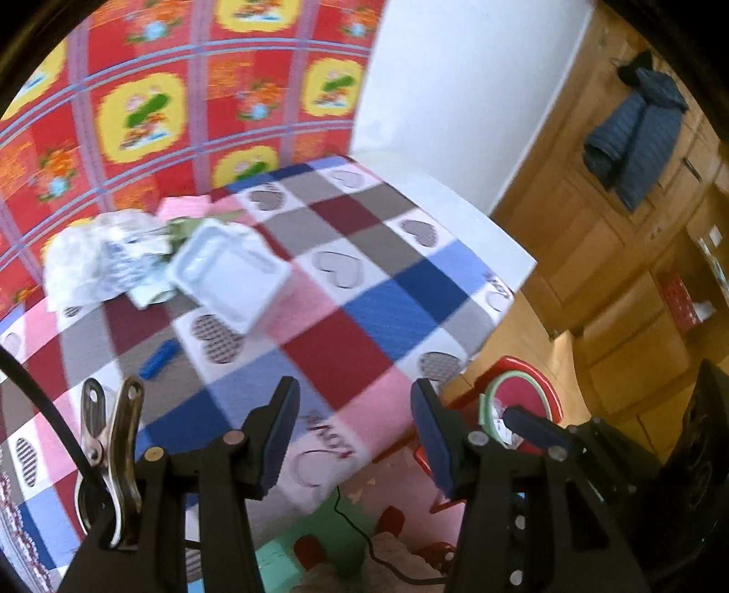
Q: Compute the depth of point <340, 351> in camera coordinates. Answer in cm. Roughly is fine. Don't use digits.
A: twenty-five centimetres
Q: At what distance from the camera does point <320, 406> appear? Answer in cm. Roughly is fine. Don't use digits.
A: twenty-two centimetres
Q: Work out how far point <160, 260> is from the camera's viewpoint. Answer in cm. Roughly is fine. Don't use digits.
A: twenty-four centimetres
Q: How far does the camera sit from point <525, 247>? Answer in cm. Roughly is fine. Don't use digits.
A: one hundred forty-seven centimetres
Q: What distance separates point <525, 247> from point <438, 526>? Answer in cm. Roughly is fine. Don't use digits.
A: one hundred fifty-seven centimetres
